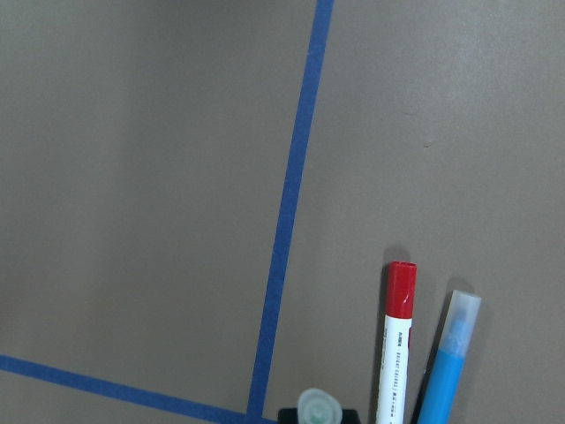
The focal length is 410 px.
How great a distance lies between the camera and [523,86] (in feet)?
0.777

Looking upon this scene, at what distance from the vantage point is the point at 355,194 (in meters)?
0.246

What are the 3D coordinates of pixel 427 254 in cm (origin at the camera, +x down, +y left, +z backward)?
(2.6, -8.6, -24.2)

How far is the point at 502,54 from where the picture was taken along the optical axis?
23.8 cm

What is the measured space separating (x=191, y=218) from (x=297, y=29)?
0.438 ft

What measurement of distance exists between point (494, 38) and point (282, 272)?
187 mm

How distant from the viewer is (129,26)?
0.848ft

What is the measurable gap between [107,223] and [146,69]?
0.332 ft

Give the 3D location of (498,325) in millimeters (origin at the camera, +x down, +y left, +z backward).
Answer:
(67, -127, -239)

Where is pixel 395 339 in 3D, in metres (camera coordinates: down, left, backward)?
(0.073, -0.064, -0.231)

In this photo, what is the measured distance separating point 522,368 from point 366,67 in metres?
0.200

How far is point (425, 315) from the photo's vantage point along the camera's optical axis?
0.243 m

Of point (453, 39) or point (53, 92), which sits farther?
point (53, 92)

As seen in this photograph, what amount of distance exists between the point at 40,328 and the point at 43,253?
0.049m

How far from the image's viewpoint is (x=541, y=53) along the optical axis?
236 mm

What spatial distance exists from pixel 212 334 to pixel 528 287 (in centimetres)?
19.1

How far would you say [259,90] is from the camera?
0.824 feet

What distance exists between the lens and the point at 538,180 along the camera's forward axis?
0.236 m

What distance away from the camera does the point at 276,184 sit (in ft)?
0.821
